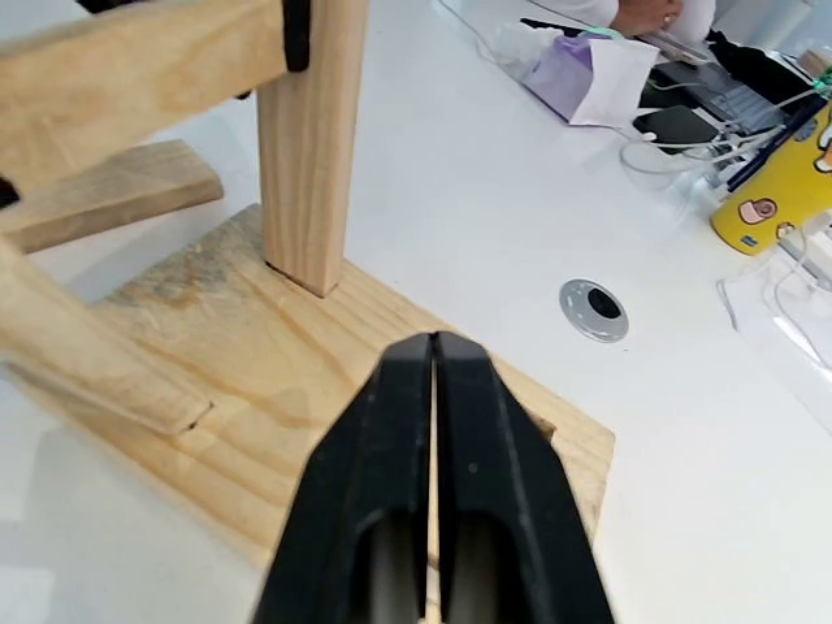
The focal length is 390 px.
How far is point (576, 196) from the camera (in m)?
0.389
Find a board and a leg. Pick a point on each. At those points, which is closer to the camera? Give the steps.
Board: pixel (281, 356), depth ≈ 18.7 cm
Leg: pixel (307, 107), depth ≈ 14.9 cm
Comparison: 14.9 < 18.7
Answer: leg
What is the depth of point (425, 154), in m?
0.344
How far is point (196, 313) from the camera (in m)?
0.186
